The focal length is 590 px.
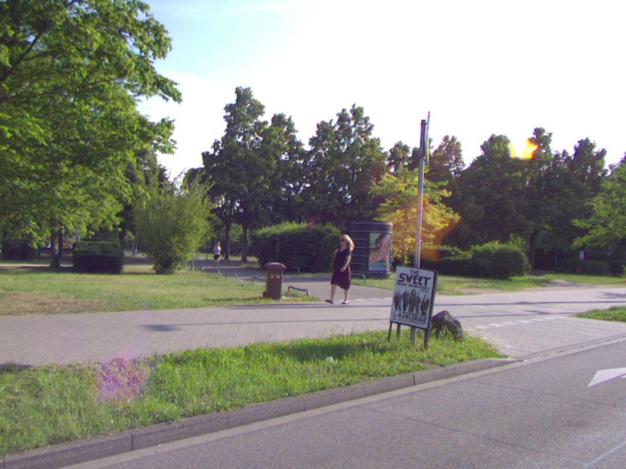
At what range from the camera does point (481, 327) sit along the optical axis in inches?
488

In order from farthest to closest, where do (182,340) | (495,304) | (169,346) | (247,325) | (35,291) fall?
(495,304)
(35,291)
(247,325)
(182,340)
(169,346)

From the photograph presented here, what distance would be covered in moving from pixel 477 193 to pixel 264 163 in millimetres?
20946

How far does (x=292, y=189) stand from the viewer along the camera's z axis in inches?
2285

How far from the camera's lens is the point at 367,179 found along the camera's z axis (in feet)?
164

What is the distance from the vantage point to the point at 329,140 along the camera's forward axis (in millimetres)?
58326

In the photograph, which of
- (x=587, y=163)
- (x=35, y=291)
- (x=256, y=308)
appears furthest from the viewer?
(x=587, y=163)

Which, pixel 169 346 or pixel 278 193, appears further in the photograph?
pixel 278 193

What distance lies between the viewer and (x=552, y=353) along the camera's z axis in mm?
10370

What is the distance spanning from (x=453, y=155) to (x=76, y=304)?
49.5 meters

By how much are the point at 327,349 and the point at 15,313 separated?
558cm

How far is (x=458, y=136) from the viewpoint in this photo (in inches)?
2243

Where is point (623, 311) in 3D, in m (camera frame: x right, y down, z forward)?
(8.23, 2.04, 17.29)

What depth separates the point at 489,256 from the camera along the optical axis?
3902cm

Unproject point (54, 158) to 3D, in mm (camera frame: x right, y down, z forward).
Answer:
(-5310, -1521, 11628)

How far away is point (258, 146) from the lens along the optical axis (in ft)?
154

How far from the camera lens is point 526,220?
55481 mm

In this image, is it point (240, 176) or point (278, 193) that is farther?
point (278, 193)

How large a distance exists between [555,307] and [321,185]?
113ft

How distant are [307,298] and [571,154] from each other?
165ft

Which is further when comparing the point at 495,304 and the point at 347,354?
the point at 495,304

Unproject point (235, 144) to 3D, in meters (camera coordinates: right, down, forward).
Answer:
(-6.71, -7.45, 50.77)

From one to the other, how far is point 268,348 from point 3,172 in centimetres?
665
